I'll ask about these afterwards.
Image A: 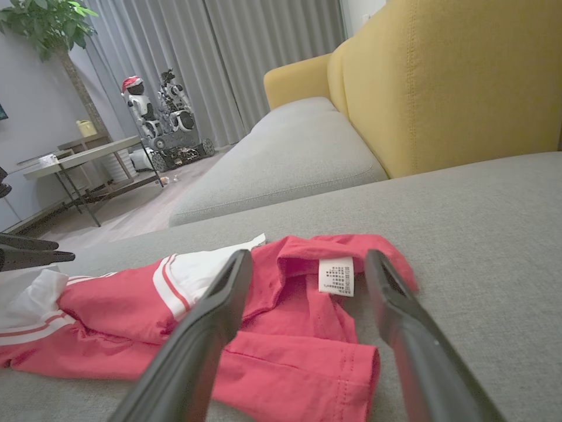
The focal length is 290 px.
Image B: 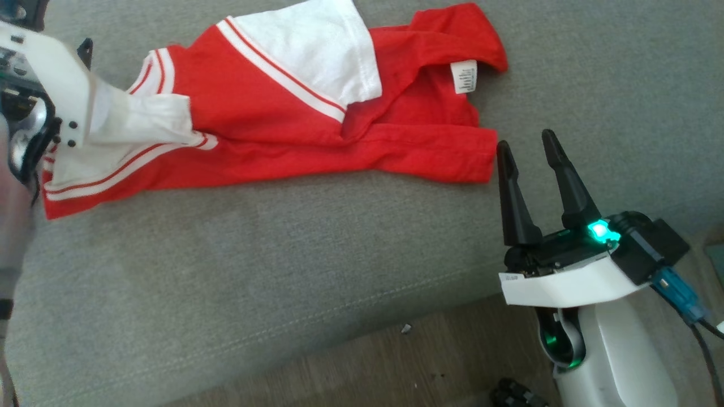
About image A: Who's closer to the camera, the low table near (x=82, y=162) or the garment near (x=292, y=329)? Pretty sure it's the garment.
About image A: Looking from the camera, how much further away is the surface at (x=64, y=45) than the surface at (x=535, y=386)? The surface at (x=64, y=45) is farther by 286.2 cm.
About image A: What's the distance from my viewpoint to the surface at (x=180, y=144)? Depth: 345.0 cm.
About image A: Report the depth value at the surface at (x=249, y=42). 343.6 cm from the camera.
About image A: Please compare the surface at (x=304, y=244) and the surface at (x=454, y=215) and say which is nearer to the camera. The closer one is the surface at (x=304, y=244).
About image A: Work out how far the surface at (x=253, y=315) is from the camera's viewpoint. Depth: 23.5 cm.
